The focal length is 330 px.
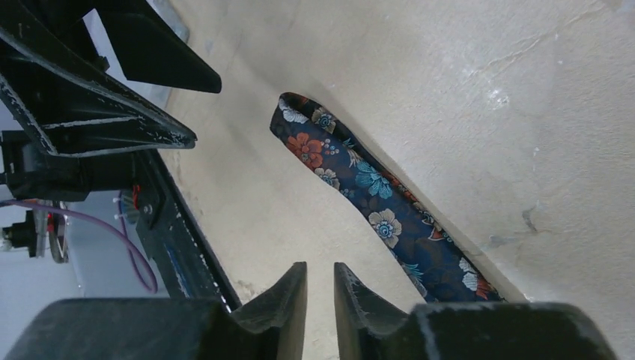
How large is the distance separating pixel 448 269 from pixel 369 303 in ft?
0.34

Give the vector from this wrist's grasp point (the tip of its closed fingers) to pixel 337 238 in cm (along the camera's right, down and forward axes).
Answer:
(1.3, 0.6, 10.3)

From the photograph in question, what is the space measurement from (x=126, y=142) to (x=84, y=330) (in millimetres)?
209

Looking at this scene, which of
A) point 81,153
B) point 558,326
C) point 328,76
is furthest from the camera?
point 328,76

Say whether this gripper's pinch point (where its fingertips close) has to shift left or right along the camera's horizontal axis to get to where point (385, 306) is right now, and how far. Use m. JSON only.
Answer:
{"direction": "right", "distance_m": 0.019}

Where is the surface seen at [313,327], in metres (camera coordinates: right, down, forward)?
(-0.008, 0.120, 0.273)

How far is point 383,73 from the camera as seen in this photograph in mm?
214

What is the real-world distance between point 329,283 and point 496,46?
0.20 meters

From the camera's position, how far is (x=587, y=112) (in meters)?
0.14

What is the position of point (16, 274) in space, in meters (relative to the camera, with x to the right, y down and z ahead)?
(-1.261, 0.368, 1.319)

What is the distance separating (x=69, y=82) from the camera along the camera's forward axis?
18.1 centimetres

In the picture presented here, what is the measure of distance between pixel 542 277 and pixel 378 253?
0.315 feet

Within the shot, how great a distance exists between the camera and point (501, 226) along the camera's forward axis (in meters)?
0.17

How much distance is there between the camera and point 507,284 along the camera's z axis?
0.17 meters

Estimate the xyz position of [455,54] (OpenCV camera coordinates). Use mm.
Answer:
(75, -73, 182)

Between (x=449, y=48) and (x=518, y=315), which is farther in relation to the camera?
(x=449, y=48)

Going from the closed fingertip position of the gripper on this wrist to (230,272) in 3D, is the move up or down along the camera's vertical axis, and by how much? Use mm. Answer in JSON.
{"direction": "down", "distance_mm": 60}

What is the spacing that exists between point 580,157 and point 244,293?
0.999 ft

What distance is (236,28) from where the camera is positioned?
322mm

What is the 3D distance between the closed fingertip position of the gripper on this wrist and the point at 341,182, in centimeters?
8.1

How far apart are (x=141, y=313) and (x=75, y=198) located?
49.8cm

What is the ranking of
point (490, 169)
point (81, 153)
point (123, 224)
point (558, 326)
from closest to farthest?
point (558, 326) < point (490, 169) < point (81, 153) < point (123, 224)

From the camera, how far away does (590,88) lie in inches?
5.68

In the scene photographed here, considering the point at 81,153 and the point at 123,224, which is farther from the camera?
the point at 123,224

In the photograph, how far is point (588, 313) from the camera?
0.15 m

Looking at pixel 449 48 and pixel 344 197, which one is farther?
pixel 344 197

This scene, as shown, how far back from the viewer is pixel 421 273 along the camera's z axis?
188mm
